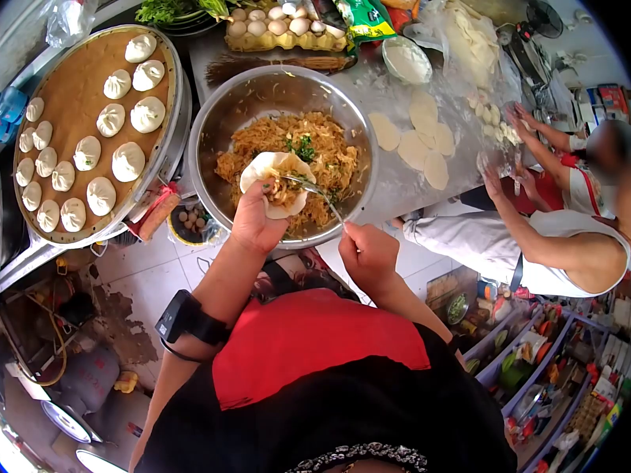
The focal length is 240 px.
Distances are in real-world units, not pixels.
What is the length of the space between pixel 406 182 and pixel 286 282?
0.422 meters

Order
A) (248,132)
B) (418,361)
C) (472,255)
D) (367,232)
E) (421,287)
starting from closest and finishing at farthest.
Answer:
1. (418,361)
2. (367,232)
3. (248,132)
4. (472,255)
5. (421,287)

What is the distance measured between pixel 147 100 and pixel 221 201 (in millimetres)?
252

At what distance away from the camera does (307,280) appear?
0.468 m

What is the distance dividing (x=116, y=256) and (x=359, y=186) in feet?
4.703

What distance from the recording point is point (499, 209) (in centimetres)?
64.2

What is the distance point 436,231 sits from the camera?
3.441 ft

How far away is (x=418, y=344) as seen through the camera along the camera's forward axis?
8.29 inches

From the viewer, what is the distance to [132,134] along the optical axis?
0.327m

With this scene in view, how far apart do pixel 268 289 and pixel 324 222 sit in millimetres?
171

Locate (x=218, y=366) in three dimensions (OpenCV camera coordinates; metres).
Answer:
(-0.087, 0.120, 0.186)

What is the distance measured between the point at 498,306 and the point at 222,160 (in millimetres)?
2737

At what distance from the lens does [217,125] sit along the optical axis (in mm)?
409

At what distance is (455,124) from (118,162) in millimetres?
965

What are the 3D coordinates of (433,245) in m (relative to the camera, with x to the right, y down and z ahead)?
(0.569, 0.042, 1.065)

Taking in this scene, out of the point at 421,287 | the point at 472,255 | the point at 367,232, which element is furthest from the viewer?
the point at 421,287

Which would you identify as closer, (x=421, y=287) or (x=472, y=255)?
(x=472, y=255)

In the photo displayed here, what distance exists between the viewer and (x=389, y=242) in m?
0.317

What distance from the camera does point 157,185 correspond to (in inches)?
15.85

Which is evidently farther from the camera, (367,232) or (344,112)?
(344,112)

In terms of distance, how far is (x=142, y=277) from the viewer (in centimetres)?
120.0

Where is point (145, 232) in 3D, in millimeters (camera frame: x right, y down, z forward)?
(-319, -7, 375)
